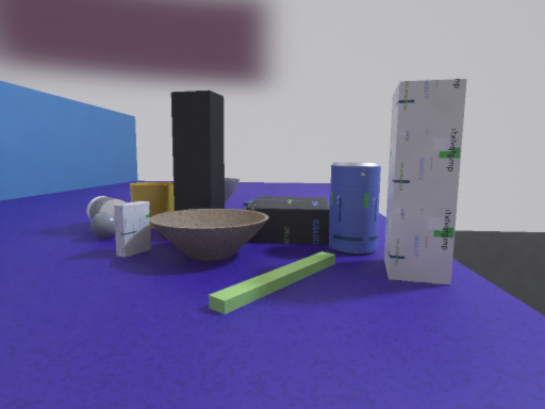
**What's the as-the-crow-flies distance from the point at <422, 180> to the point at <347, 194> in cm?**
11.6

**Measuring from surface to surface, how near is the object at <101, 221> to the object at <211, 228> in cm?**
10.1

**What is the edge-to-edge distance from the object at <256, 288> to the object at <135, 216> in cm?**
19.5

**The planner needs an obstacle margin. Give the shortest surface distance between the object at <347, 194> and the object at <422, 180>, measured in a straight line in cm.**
2.2

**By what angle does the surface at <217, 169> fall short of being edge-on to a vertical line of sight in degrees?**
0

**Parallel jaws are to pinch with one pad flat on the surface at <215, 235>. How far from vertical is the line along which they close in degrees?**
50

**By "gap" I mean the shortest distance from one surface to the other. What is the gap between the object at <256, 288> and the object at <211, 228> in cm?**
6.3

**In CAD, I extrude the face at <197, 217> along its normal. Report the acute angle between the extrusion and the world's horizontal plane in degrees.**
40

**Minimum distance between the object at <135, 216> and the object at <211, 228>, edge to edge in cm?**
1.2

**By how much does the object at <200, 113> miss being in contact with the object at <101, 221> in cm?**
8.2

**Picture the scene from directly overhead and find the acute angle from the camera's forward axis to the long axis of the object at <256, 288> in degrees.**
39

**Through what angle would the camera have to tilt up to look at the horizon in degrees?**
8

